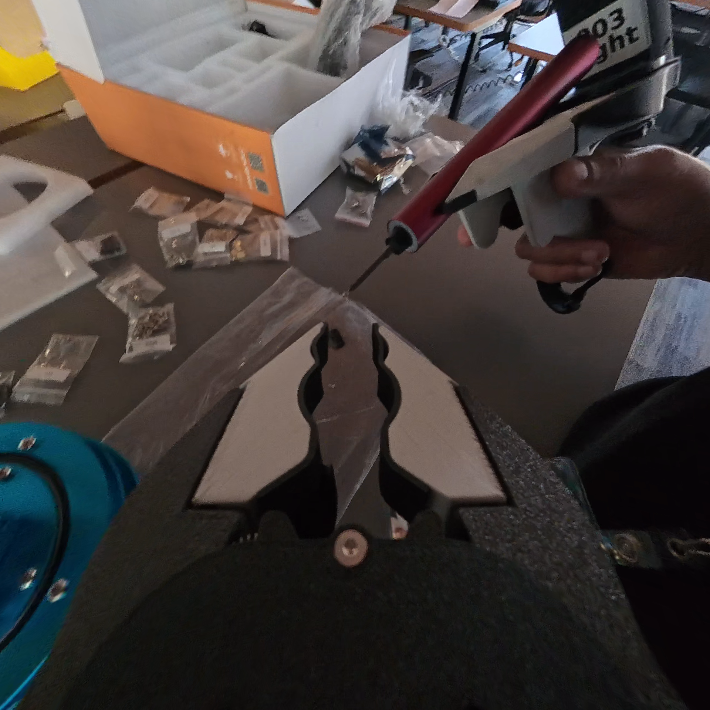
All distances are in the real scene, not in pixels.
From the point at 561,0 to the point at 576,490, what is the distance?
299mm

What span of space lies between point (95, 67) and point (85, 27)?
0.037 m

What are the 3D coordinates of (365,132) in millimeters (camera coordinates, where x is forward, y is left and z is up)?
(386, -14, 287)

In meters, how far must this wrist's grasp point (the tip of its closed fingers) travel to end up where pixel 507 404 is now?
0.166

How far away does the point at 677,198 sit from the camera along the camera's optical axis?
17.5cm

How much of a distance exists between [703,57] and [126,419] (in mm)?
2357

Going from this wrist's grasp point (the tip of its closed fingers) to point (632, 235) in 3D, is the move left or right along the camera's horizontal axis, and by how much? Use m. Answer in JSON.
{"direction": "right", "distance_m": 0.185}

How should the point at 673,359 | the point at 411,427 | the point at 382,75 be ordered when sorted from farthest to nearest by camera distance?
1. the point at 673,359
2. the point at 382,75
3. the point at 411,427

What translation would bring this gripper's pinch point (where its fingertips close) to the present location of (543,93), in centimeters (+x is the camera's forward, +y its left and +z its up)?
(0.5, -10.0, 12.4)

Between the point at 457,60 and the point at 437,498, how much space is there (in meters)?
4.346

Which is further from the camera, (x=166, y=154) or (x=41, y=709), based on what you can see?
(x=166, y=154)

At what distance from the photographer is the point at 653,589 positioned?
0.155 meters

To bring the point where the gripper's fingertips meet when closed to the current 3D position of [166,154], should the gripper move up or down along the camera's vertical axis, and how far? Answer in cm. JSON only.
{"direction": "up", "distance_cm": 22.4}

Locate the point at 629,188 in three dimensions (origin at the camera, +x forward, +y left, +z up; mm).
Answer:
(171, -157, 96)

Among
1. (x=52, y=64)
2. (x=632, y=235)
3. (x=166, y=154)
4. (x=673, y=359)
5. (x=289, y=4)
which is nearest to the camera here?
(x=632, y=235)

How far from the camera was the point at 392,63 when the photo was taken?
1.306ft

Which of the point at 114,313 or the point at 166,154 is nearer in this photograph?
the point at 114,313

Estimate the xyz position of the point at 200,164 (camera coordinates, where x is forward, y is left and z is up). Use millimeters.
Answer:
(341, 177, 218)

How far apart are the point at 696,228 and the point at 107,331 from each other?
1.454 ft

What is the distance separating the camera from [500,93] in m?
2.749

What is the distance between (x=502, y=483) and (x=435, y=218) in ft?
0.399

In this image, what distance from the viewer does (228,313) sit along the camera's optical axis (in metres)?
0.280

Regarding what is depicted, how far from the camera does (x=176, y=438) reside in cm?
22.4

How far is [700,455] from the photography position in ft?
0.556

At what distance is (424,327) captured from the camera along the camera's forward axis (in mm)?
279

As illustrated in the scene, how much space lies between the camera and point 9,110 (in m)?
0.912

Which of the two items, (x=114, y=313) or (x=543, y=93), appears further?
(x=114, y=313)
